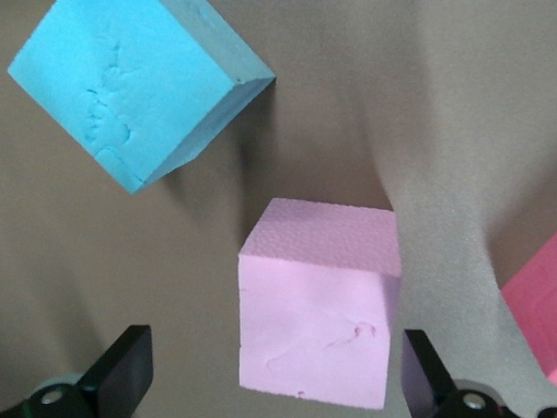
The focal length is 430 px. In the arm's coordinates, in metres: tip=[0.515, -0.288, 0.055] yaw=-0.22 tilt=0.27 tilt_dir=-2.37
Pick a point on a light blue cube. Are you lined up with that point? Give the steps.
Light blue cube: at (131, 60)
Spot straight below the gripper: (278, 347)
Gap right in the picture ≈ -0.047 m
Gap up in the picture ≈ 0.108 m
Picture right, in the arm's axes = (cos(yaw), sin(yaw)) = (cos(-0.22), sin(-0.22)) = (0.976, -0.218)
Picture up, in the arm's axes = (-sin(yaw), cos(yaw)) = (0.218, 0.976)
Move = gap right × picture right + gap up × picture up = -0.047 × (0.976, -0.218) + 0.108 × (0.218, 0.976) = (-0.022, 0.116) m
Target = tip + move = (0.515, -0.288) + (-0.022, 0.116) = (0.493, -0.172) m
Distance to move = √((-0.022)² + 0.116²) = 0.118 m
Lined up (within 0.02 m)? 0.118 ≥ 0.02, so no
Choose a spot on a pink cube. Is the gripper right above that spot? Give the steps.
Pink cube: at (321, 306)
Spot straight below the gripper: (278, 347)
Gap right in the picture ≈ 0.016 m
Gap up in the picture ≈ 0.020 m
Picture right, in the arm's axes = (cos(yaw), sin(yaw)) = (cos(-0.22), sin(-0.22)) = (0.976, -0.218)
Picture up, in the arm's axes = (-sin(yaw), cos(yaw)) = (0.218, 0.976)
Move = gap right × picture right + gap up × picture up = 0.016 × (0.976, -0.218) + 0.020 × (0.218, 0.976) = (0.020, 0.016) m
Target = tip + move = (0.515, -0.288) + (0.020, 0.016) = (0.535, -0.272) m
Distance to move = √(0.020² + 0.016²) = 0.026 m
Lined up (within 0.02 m)? 0.026 ≥ 0.02, so no
